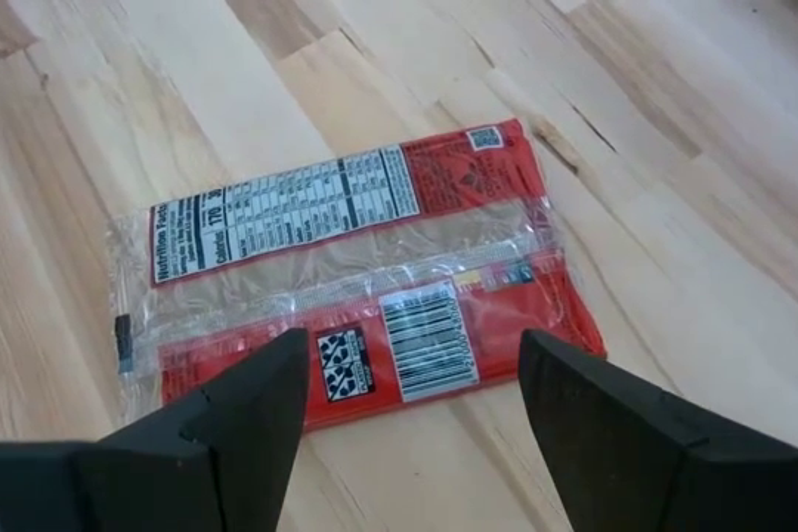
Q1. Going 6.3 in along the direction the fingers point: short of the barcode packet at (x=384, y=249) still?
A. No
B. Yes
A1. A

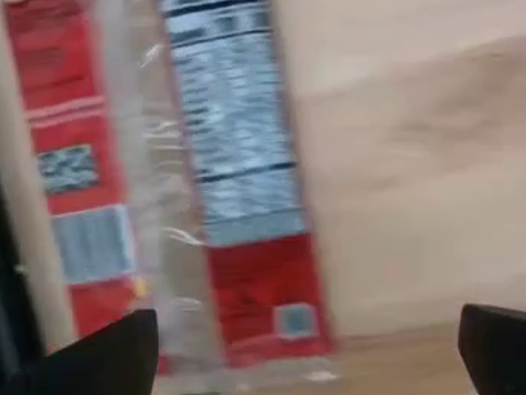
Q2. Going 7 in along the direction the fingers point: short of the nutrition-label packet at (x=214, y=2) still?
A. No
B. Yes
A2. A

